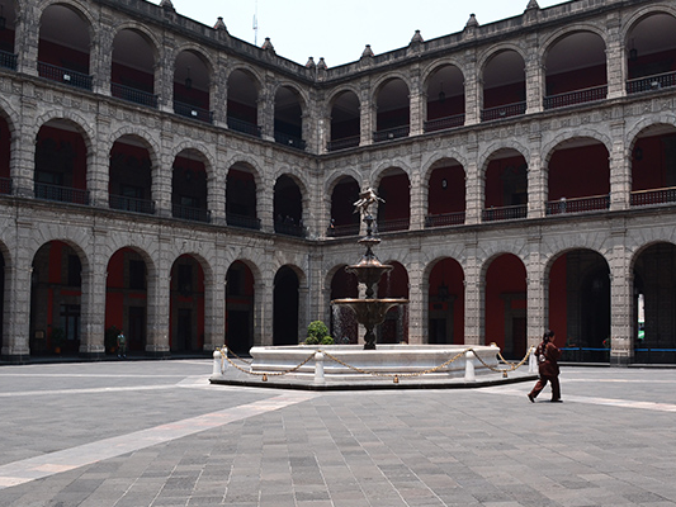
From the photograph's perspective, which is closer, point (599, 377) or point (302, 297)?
point (599, 377)

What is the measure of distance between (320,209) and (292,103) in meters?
6.43

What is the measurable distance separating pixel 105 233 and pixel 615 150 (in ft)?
64.4

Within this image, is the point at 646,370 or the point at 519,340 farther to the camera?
the point at 519,340

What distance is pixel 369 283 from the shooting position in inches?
763

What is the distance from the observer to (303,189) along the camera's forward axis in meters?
36.0

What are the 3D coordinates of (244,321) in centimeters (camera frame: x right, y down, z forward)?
(-489, 354, 3800)

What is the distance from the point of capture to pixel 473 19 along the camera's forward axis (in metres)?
31.4

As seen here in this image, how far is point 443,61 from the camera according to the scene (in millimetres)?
32349

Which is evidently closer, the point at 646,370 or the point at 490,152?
the point at 646,370

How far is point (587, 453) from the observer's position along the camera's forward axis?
7980mm

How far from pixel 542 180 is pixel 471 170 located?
3252mm

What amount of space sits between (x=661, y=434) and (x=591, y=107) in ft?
69.0

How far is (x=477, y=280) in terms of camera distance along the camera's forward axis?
30.5 m

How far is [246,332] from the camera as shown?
1497 inches

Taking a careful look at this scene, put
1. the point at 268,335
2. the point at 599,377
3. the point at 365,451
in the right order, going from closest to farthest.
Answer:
the point at 365,451 < the point at 599,377 < the point at 268,335

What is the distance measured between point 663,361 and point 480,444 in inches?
870

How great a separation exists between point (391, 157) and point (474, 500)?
28.6 meters

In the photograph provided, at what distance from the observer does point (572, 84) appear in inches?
1268

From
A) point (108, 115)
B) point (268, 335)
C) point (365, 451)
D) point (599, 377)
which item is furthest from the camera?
point (268, 335)

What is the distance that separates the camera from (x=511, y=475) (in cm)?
685

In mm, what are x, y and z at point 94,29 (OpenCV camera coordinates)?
(-9258, -8518, 27865)

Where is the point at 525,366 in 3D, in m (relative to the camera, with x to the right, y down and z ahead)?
(6.67, 4.03, 25.59)
